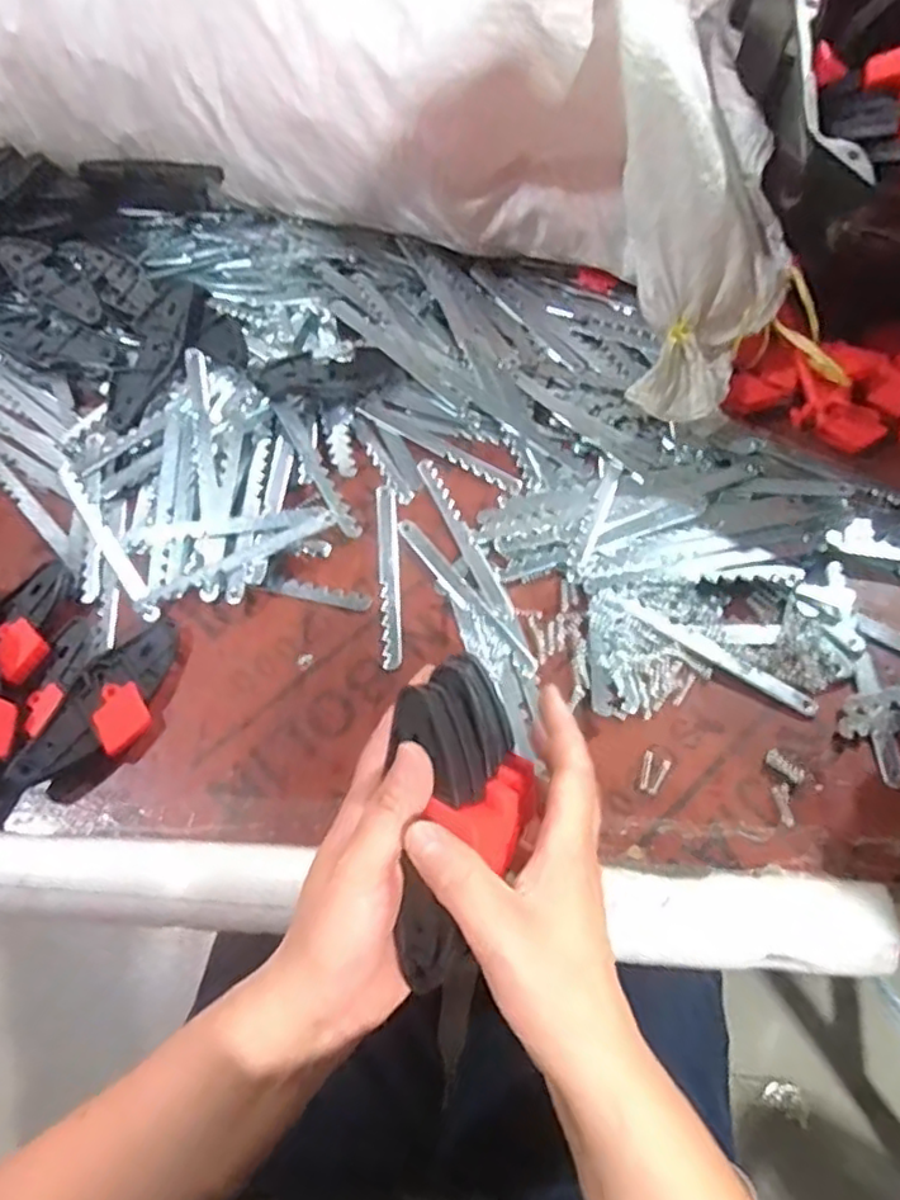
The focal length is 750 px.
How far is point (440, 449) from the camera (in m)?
0.563
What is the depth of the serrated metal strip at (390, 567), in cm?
52.1
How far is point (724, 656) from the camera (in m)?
0.473
